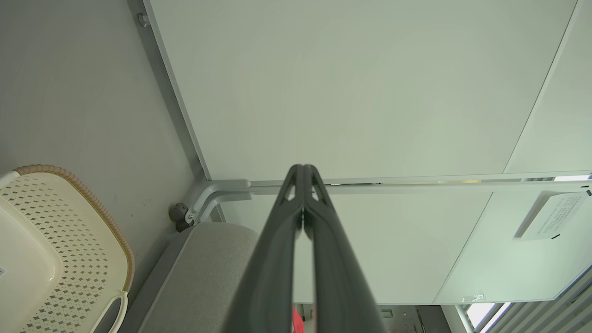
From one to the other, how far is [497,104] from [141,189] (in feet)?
3.669

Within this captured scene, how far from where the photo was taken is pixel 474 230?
102.4 centimetres

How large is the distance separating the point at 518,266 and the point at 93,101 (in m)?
1.950

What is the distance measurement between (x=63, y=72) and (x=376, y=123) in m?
0.819

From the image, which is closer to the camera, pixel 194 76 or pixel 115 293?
pixel 115 293

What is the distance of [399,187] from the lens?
0.906m

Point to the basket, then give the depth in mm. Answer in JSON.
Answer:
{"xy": [69, 259], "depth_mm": 417}

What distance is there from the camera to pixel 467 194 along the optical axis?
0.911 meters

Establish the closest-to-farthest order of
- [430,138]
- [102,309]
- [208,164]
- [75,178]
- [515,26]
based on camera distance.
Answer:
[75,178], [102,309], [515,26], [430,138], [208,164]

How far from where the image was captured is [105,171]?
0.545 meters

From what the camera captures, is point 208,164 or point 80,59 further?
point 208,164

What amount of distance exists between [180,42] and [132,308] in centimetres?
72.6

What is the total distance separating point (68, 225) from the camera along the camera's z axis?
38.6 cm

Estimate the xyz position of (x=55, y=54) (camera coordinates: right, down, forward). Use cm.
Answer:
(-49.4, -21.3, 43.1)

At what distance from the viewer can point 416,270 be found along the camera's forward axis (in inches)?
48.16

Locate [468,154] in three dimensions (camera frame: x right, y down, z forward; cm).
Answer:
(61.4, -1.5, 79.9)

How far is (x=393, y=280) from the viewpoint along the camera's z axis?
128.8 centimetres

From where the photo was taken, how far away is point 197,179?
96.3cm
